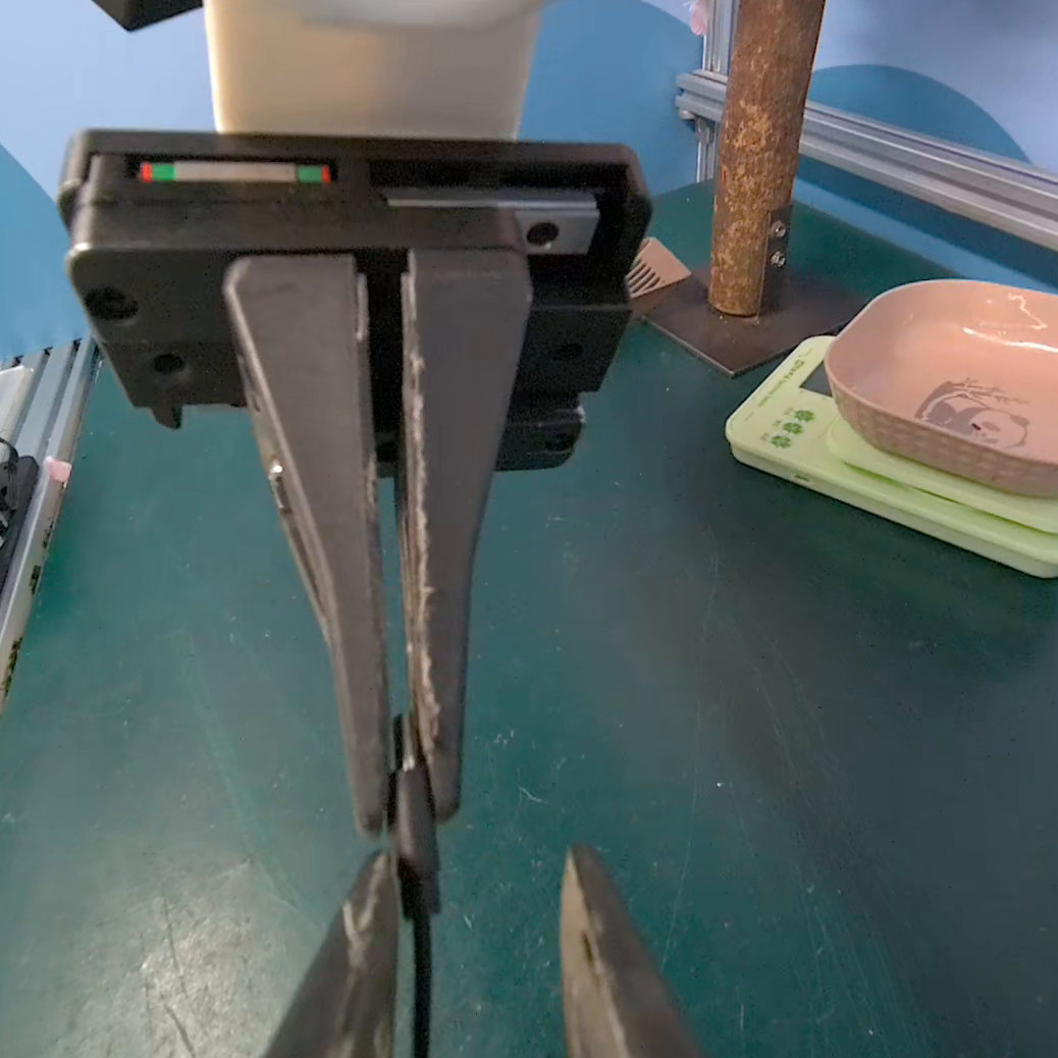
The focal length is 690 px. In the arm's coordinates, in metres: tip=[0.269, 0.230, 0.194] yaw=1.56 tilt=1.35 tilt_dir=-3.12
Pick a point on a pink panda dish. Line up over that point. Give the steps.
Pink panda dish: pixel (1011, 380)
Where the gripper would land: below the image
Offset right in the image ≈ 0.291 m
Offset up in the image ≈ 0.303 m
Image right, in the arm's axes = (cos(yaw), sin(yaw)) = (cos(1.56), sin(1.56)) = (0.011, 1.000)
Image up, in the arm's axes = (-sin(yaw), cos(yaw)) = (-1.000, 0.011)
Move = offset right × image right + offset up × image up = 0.291 × (0.011, 1.000) + 0.303 × (-1.000, 0.011) = (-0.300, 0.294) m
New position = tip + move = (0.269, 0.230) + (-0.300, 0.294) = (-0.031, 0.524) m
Length of the move = √((-0.300)² + 0.294²) = 0.420 m
Lined up to begin with (within 0.02 m)? 0.420 ≥ 0.02, so no
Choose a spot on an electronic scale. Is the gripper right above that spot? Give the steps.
Electronic scale: pixel (912, 489)
Where the gripper would land: below the image
Offset right in the image ≈ 0.214 m
Offset up in the image ≈ 0.244 m
Image right, in the arm's axes = (cos(yaw), sin(yaw)) = (cos(1.56), sin(1.56)) = (0.011, 1.000)
Image up, in the arm's axes = (-sin(yaw), cos(yaw)) = (-1.000, 0.011)
Move = offset right × image right + offset up × image up = 0.214 × (0.011, 1.000) + 0.244 × (-1.000, 0.011) = (-0.242, 0.217) m
New position = tip + move = (0.269, 0.230) + (-0.242, 0.217) = (0.027, 0.447) m
Length of the move = √((-0.242)² + 0.217²) = 0.325 m
Lined up (within 0.02 m)? 0.325 ≥ 0.02, so no
